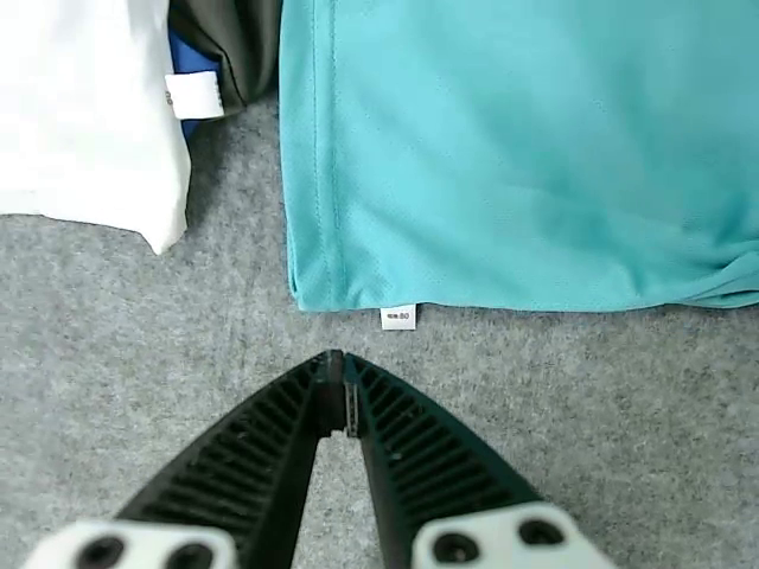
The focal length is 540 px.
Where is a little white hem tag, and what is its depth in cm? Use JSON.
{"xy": [396, 317], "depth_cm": 22.0}
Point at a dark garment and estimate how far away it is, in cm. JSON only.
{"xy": [224, 48], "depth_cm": 18.2}
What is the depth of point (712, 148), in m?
0.20
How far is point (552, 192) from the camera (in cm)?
20.6
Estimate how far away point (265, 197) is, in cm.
21.1
